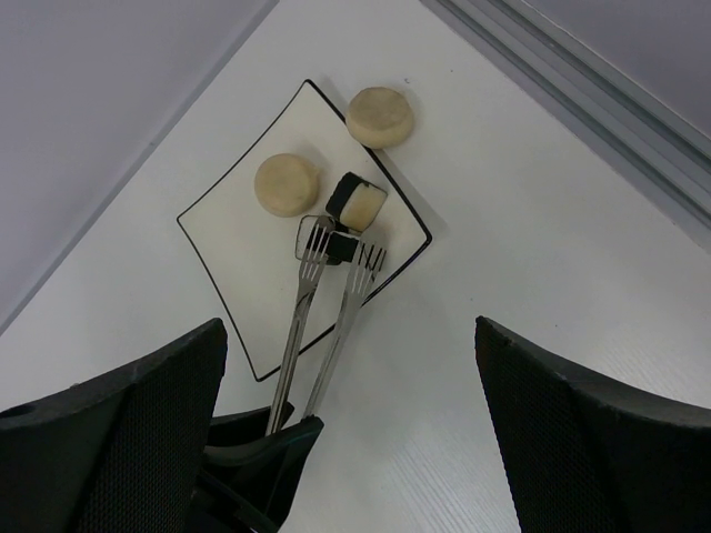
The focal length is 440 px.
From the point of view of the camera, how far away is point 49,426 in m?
0.06

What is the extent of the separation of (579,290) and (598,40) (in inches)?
8.02

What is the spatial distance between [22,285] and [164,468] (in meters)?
0.71

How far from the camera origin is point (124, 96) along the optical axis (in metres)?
0.52

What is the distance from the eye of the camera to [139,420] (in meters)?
0.09

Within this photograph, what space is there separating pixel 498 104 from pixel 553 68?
2.06 inches

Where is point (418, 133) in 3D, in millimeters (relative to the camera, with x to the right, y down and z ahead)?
(59, -123, 397)

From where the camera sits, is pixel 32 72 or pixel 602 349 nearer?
pixel 602 349

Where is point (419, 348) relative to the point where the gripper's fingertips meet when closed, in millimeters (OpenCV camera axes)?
(58, 47, 219)

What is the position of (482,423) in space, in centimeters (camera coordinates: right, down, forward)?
(10.1, 12.2, 33.8)

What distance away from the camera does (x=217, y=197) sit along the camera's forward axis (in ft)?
1.62

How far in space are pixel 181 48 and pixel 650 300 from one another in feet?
1.78

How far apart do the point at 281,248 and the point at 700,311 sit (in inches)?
13.55

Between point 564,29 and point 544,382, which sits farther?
point 564,29

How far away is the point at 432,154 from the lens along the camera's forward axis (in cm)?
38.8

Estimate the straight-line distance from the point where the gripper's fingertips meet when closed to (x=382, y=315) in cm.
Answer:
24.0

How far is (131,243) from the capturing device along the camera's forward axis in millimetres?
554

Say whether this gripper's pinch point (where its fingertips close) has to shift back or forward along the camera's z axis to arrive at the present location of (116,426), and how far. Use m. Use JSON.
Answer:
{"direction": "back", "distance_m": 0.068}

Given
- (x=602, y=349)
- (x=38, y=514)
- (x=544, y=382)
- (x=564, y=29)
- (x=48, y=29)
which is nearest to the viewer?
(x=38, y=514)

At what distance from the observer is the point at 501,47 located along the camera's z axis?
0.38m

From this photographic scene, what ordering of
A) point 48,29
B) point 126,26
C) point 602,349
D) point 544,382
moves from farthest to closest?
point 126,26 → point 48,29 → point 602,349 → point 544,382

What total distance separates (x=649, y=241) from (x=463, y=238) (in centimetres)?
13.2

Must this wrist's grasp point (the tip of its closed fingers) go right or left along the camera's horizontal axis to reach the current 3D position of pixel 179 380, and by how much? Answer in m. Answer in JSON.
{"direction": "left", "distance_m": 0.042}

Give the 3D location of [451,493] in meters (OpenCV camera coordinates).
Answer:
(0.077, 0.178, 0.340)

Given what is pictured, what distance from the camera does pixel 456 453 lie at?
0.34m

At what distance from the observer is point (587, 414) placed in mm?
77

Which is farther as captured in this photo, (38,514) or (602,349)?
(602,349)
